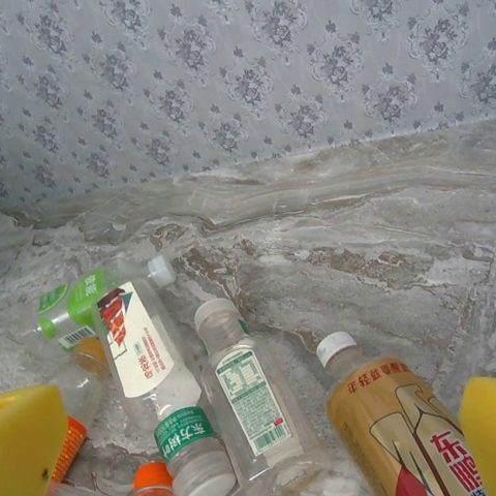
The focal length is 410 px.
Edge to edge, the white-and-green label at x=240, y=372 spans 2.9 cm.
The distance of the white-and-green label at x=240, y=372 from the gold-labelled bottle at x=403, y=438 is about 11.6 cm.
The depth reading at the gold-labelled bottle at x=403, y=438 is 22.1 cm.
